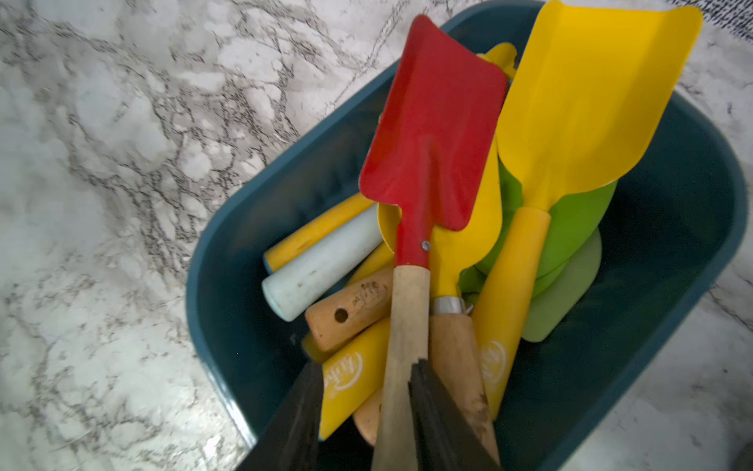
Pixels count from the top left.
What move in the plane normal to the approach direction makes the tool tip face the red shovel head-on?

Just 25 mm right and 56 mm up.

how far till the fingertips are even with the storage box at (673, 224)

The storage box is 64 mm ahead.

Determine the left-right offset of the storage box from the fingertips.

Around 161 mm right.

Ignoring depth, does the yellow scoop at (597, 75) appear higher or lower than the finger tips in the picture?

The yellow scoop at (597, 75) is higher in the picture.

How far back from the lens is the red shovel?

Looks like 121 mm.

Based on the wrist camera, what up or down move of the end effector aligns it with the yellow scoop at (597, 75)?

Roughly 93 mm up.

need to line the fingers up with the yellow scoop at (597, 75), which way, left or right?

Easy: right.

